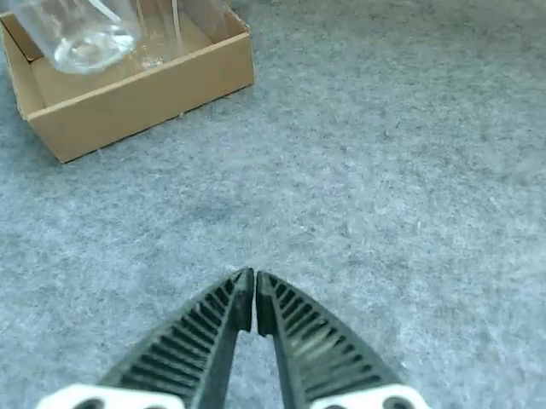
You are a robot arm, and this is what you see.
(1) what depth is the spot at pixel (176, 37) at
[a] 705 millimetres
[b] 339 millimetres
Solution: [b]
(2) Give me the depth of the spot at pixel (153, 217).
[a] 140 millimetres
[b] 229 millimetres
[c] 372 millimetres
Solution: [b]
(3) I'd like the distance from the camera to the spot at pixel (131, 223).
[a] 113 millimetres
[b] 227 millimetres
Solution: [b]
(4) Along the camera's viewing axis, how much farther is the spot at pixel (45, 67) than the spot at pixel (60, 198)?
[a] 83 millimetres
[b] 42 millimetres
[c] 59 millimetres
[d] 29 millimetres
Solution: [a]
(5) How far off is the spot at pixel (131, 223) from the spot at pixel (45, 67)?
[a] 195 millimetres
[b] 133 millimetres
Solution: [a]
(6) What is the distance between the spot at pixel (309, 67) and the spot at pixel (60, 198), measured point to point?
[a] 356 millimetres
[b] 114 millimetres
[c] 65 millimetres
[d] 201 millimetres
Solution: [d]
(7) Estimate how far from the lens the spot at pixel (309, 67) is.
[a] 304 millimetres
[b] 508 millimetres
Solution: [a]
